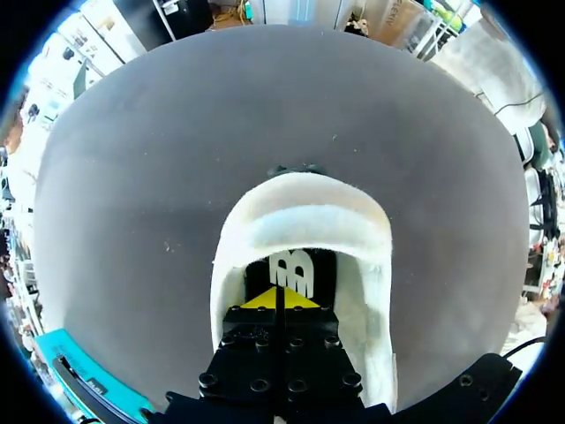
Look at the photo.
* **point (184,175) z distance from camera:** 16.1 cm
* **point (177,109) distance to camera:** 16.8 cm
* **point (328,314) distance to camera:** 8.0 cm
* **viewer distance to point (132,138):** 16.7 cm
* **camera range to point (147,349):** 14.7 cm
* **point (230,79) z distance from camera:** 17.0 cm
